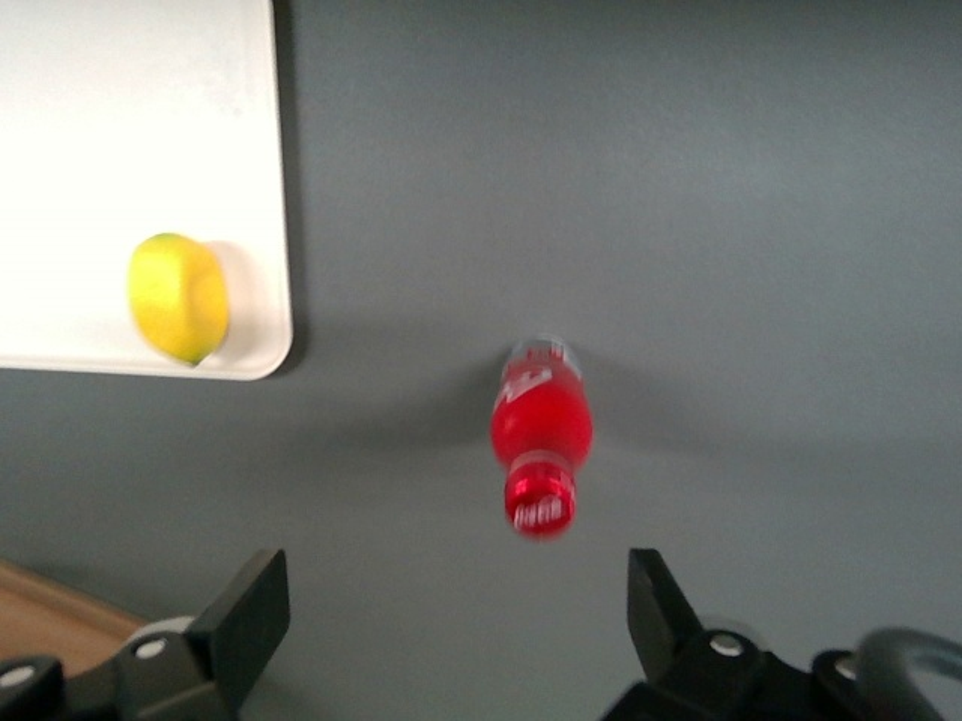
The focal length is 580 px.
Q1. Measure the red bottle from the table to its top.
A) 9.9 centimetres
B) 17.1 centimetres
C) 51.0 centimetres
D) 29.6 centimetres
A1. B

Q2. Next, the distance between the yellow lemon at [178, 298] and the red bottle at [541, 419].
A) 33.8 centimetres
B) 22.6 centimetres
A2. B

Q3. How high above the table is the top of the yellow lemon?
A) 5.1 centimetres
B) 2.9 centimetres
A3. A

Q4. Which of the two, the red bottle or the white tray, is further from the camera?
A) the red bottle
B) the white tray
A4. B

